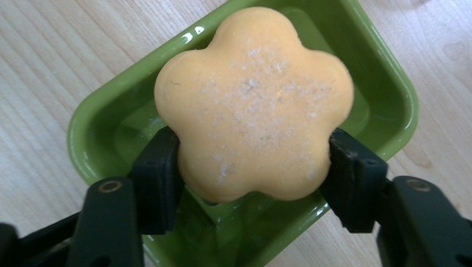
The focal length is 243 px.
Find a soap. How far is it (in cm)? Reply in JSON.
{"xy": [253, 106], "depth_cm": 6.9}
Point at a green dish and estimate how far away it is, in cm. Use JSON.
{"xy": [383, 93], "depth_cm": 11.3}
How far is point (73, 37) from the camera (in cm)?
11.7
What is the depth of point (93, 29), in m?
0.12
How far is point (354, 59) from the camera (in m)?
0.12
